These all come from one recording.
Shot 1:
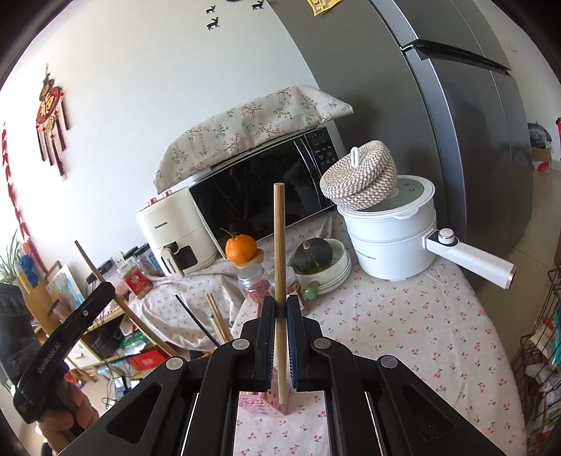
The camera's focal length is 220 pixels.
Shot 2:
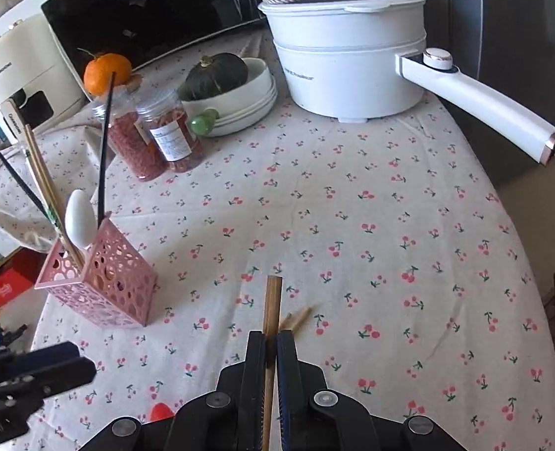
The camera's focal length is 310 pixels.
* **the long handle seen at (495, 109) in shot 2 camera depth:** 22.9 cm
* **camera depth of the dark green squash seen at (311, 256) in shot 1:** 50.8 cm
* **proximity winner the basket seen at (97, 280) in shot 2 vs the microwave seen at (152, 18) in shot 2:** The basket
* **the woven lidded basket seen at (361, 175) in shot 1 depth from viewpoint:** 34.9 cm
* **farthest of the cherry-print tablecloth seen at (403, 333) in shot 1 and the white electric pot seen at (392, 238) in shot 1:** The white electric pot
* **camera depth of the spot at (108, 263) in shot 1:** 87.8 cm
